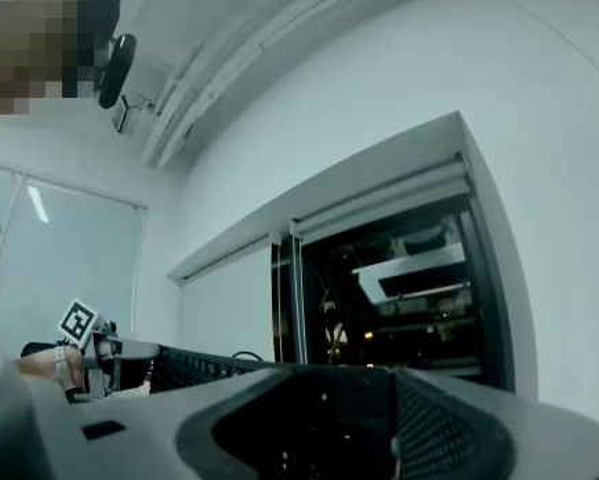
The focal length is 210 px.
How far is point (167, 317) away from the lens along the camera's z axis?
1.623m

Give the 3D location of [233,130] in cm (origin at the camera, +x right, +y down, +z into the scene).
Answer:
(-48.8, -78.8, 145.1)

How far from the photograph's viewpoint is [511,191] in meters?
0.284

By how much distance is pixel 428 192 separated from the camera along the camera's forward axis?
0.603 m

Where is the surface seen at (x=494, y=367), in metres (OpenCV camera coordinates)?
(0.549, 0.362, 0.362)

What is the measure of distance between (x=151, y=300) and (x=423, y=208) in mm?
2025

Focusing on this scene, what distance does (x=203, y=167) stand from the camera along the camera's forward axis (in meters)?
1.695

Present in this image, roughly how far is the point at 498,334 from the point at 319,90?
1.161 m

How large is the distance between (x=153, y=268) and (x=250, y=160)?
133.9cm

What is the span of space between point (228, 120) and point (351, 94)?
1312 mm

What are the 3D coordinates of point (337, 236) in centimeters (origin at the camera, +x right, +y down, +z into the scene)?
(15.5, -1.6, 85.1)

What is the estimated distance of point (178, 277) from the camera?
1786mm

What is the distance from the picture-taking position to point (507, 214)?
0.928 ft

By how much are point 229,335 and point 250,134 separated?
1.152m

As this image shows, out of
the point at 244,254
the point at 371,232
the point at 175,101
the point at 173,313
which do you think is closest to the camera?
the point at 371,232

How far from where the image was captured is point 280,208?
34.45 inches

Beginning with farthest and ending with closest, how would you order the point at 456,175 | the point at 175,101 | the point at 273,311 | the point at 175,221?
the point at 175,221, the point at 175,101, the point at 273,311, the point at 456,175

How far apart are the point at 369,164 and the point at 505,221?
427 mm

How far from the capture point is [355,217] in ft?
2.559

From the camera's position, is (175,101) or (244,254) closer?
(244,254)

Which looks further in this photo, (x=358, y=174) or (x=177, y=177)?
(x=177, y=177)

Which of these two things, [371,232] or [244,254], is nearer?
[371,232]

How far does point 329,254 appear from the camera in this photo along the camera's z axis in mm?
971
